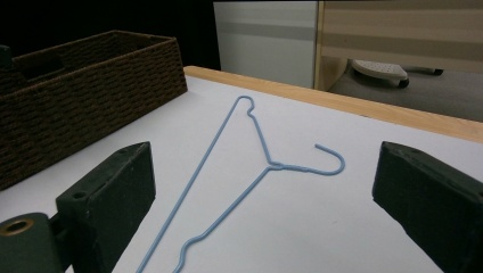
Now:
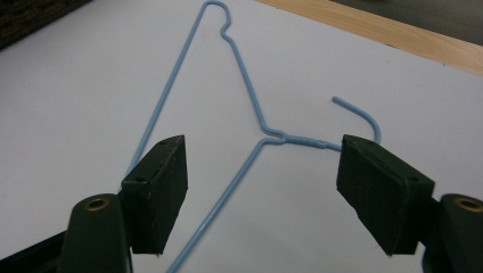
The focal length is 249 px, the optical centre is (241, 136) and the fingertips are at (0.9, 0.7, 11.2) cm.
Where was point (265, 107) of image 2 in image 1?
[271, 151]
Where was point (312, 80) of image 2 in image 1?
[303, 136]
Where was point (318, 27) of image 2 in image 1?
[311, 107]
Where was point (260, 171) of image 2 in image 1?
[265, 183]
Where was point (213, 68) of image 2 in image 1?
[241, 132]
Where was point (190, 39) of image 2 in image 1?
[228, 117]
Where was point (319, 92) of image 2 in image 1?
[307, 142]
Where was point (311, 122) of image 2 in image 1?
[300, 158]
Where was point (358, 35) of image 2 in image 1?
[338, 110]
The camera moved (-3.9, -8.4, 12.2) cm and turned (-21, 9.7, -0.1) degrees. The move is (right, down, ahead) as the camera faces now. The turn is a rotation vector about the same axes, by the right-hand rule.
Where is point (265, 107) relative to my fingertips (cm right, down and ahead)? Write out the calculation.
Same point in image 1: (271, 151)
Lens distortion: small
With the camera's turn undone = (271, 151) rotated by (21, -9.7, 0.1) degrees = (229, 57)
Shift in y = 57 - 107 = -50 px
Pixels from centre = 57 - 136 = -79 px
Depth = (focal length * move down - pixels from centre * move ahead) / shift = (249 * (-8.4) - (-79) * 12.2) / (-50) = (-2091.6 - (-963.8)) / (-50) = -1127.8 / (-50) = 22.6 cm
Right of the camera = (x - centre x) * depth / focal length = (265 - 241) * 22.6 / 249 = 2.2 cm
Down from the camera = (y - centre y) * depth / focal length = (107 - 136) * 22.6 / 249 = -2.6 cm
Offset = (right, down, depth) - fingertips = (2.2, -2.6, 22.6) - (0.9, 0.7, 11.2) = (1.3, -3.3, 11.4) cm
Between the fingers? no
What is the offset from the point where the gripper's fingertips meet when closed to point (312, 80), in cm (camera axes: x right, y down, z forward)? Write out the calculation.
Same point in image 1: (303, 136)
Lens distortion: small
With the camera's turn undone = (303, 136) rotated by (21, -9.7, 0.1) degrees = (262, 42)
Shift in x = 262 - 312 = -50 px
Pixels from centre = 262 - 241 = 21 px
Depth = (focal length * move right - pixels from centre * move ahead) / shift = (249 * (-3.9) - 21 * 12.2) / (-50) = (-971.1 - 256.2) / (-50) = -1227.3 / (-50) = 24.5 cm
Right of the camera = (x - centre x) * depth / focal length = (312 - 241) * 24.5 / 249 = 7.0 cm
Down from the camera = (y - centre y) * depth / focal length = (80 - 136) * 24.5 / 249 = -5.5 cm
Offset = (right, down, depth) - fingertips = (7.0, -5.5, 24.5) - (0.9, 0.7, 11.2) = (6.1, -6.2, 13.3) cm
Between the fingers? no
